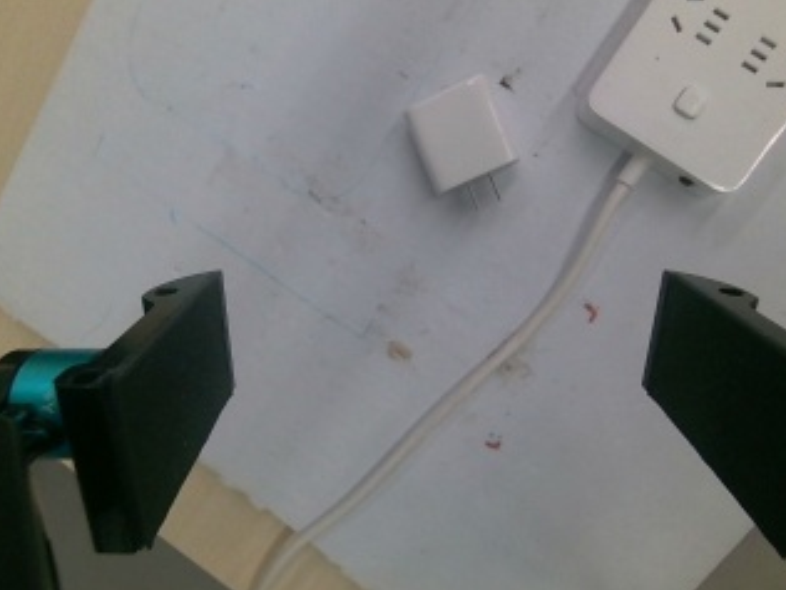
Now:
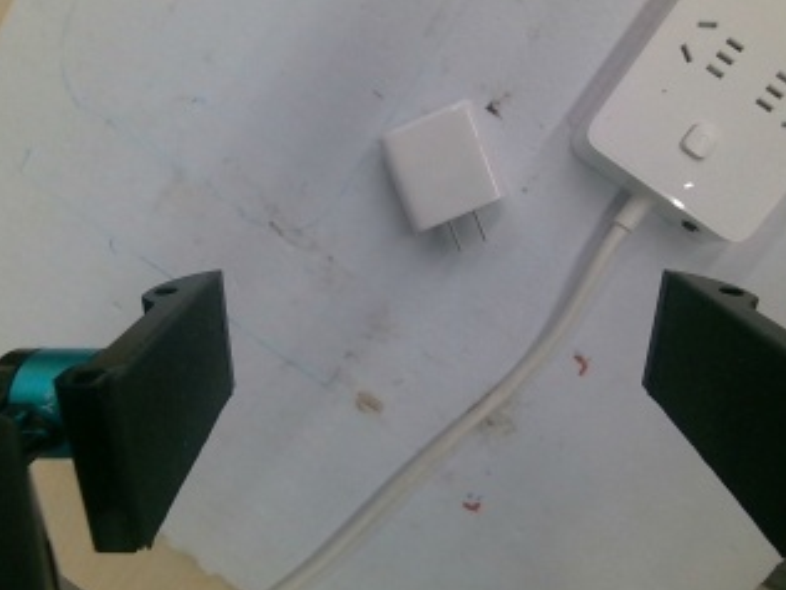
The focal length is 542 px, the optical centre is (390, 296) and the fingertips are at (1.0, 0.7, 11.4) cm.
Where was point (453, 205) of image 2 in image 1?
[470, 169]
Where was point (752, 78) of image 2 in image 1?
[738, 43]
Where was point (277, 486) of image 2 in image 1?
[319, 429]
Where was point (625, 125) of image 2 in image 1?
[623, 92]
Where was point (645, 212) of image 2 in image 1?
[645, 170]
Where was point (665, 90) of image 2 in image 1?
[658, 58]
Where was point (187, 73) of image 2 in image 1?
[236, 63]
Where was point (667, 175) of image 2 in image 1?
[664, 135]
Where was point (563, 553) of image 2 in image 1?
[578, 489]
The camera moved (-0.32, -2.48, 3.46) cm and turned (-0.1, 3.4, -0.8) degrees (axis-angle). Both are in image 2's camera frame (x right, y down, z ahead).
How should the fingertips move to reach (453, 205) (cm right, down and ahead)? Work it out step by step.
Same point in image 1: (470, 169)
Lens distortion: small
With the camera's turn undone = (470, 169) rotated by (0.1, -3.4, 0.8) degrees = (439, 170)
Disparity in y = 170 − 205 = -35 px
Pixels from centre = 170 − 296 = -126 px
Depth = (focal length × move down − pixels from centre × move ahead) / disparity = (542 × (-2.48) − (-126) × 3.46) / (-35) = (-1344.16 − (-435.96)) / (-35) = -908.2 / (-35) = 25.9 cm
Right of the camera = (x − centre x) × depth / focal length = (453 − 390) × 25.9 / 542 = 3.0 cm
Down from the camera = (y − centre y) × depth / focal length = (205 − 296) × 25.9 / 542 = -4.3 cm
From the fingertips = (right, down, depth) − fingertips = (3.0, -4.3, 25.9) − (1.0, 0.7, 11.4) = (2.0, -5.0, 14.5) cm
Between the fingers? no
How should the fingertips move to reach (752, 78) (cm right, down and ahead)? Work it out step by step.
Same point in image 1: (738, 43)
Lens distortion: small
With the camera's turn undone = (738, 43) rotated by (0.1, -3.4, 0.8) degrees = (698, 55)
Disparity in x = 698 − 752 = -54 px
Pixels from centre = 698 − 390 = 308 px
Depth = (focal length × move right − pixels from centre × move ahead) / disparity = (542 × (-0.32) − 308 × 3.46) / (-54) = (-173.44 − 1065.68) / (-54) = -1239.12 / (-54) = 22.9 cm
Right of the camera ≈ 15.4 cm
Down from the camera ≈ -9.4 cm
From the fingertips = (right, down, depth) − fingertips = (15.4, -9.4, 22.9) − (1.0, 0.7, 11.4) = (14.4, -10.1, 11.5) cm
Between the fingers? no
